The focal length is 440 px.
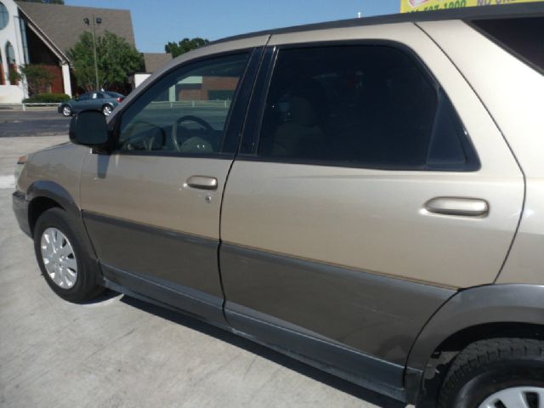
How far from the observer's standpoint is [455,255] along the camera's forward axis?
161 cm

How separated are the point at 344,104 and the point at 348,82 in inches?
3.9

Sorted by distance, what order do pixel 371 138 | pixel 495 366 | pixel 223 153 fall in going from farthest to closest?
1. pixel 223 153
2. pixel 371 138
3. pixel 495 366

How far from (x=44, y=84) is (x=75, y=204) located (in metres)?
41.6

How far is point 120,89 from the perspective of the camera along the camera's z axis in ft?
142

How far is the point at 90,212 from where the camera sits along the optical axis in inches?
115

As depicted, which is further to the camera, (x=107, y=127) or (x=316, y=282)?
(x=107, y=127)

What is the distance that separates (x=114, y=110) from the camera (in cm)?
291

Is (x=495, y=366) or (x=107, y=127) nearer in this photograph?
(x=495, y=366)

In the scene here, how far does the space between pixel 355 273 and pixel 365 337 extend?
0.31 metres

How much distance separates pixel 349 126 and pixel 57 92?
1783 inches

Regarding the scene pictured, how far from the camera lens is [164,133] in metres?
2.74

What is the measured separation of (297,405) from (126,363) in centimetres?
110

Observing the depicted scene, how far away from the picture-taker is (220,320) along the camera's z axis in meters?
2.46

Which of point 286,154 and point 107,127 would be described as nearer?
point 286,154

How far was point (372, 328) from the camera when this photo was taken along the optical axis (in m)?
1.90

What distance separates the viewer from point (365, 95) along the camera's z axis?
6.48 ft

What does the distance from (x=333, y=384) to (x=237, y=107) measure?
1637 mm

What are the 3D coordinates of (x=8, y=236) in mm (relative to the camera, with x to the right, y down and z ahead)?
(-3007, 373, 5051)

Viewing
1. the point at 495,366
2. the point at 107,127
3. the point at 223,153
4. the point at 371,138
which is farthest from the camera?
the point at 107,127

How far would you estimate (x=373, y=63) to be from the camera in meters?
1.95

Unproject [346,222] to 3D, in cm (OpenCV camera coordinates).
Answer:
(31, 8, 184)

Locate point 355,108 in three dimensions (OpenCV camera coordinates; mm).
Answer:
(378, -432, 2002)
